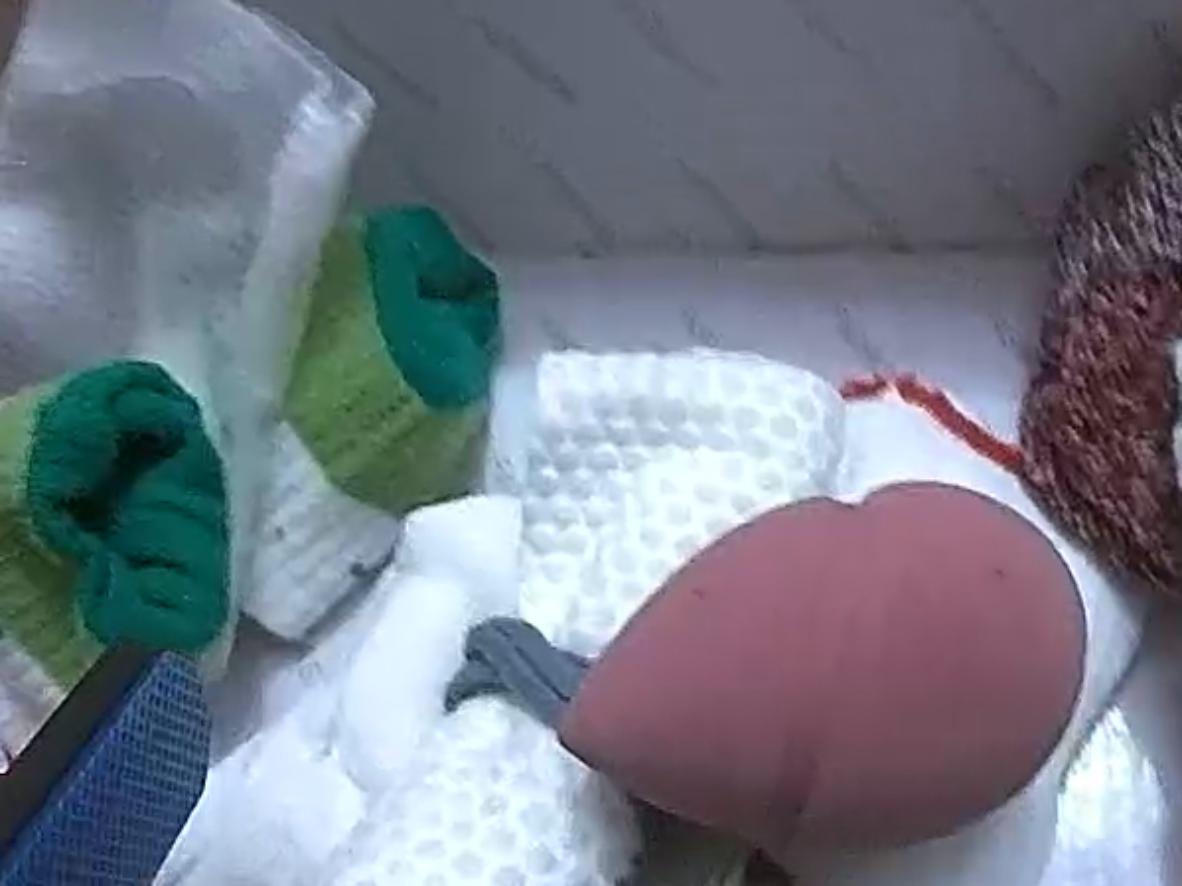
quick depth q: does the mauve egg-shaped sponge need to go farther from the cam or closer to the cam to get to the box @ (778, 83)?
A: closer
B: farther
B
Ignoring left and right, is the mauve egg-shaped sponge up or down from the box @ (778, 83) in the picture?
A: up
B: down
B
